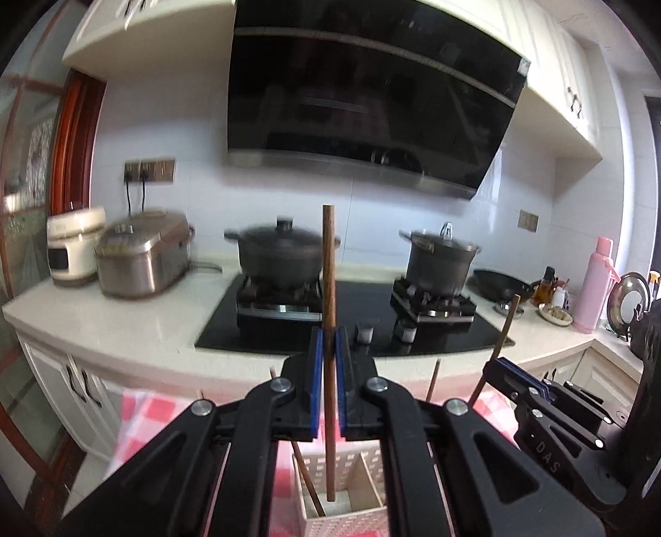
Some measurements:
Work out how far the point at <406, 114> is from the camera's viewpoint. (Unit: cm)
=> 65.2
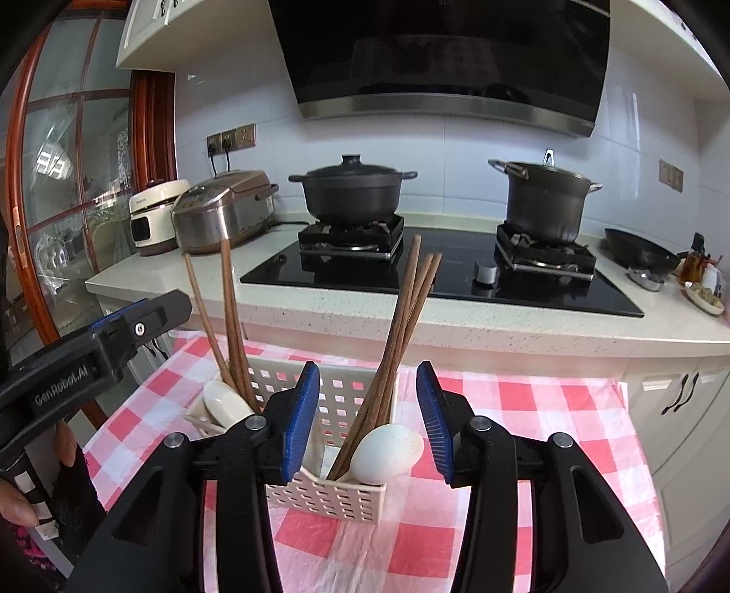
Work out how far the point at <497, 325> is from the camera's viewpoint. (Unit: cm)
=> 35.8
